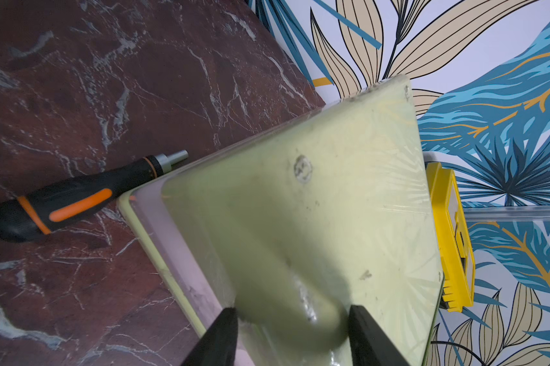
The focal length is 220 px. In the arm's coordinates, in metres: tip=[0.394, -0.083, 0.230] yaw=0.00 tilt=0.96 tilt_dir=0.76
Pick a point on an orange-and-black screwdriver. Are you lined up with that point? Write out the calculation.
Orange-and-black screwdriver: at (66, 208)
Going straight down, the gripper lands at: (292, 315)
Gap right in the image ≈ -0.073 m
Gap up in the image ≈ 0.050 m
Image right, in the arm's axes = (cos(yaw), sin(yaw)) = (cos(0.00), sin(0.00)) = (1.000, 0.000)
Image up, in the arm's axes = (-sin(yaw), cos(yaw)) = (0.000, 1.000)
Move = gap right × image right + gap up × image up = -0.073 × (1.000, 0.000) + 0.050 × (0.000, 1.000) = (-0.073, 0.050) m
Goal = tip + move = (0.394, -0.083) + (-0.073, 0.050) = (0.321, -0.033) m
Length of the move = √((-0.073)² + 0.050²) = 0.088 m
Lined up (within 0.02 m)? 0.088 ≥ 0.02, so no
